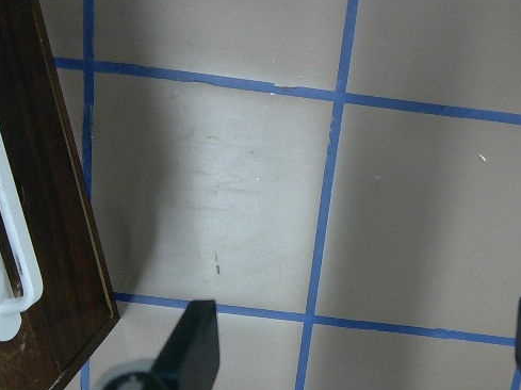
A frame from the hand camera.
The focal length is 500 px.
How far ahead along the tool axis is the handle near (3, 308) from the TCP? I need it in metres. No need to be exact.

0.16 m.

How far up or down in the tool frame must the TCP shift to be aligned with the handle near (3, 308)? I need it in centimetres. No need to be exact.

Down 8 cm.

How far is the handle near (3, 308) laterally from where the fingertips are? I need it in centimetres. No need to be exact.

Left 24 cm.

